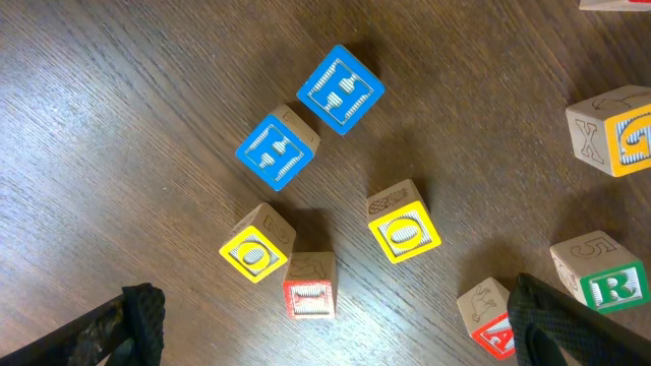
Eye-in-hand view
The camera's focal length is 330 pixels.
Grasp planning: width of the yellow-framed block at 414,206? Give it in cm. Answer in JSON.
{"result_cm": 3.0}
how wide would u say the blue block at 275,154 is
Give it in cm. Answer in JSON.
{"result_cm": 3.0}
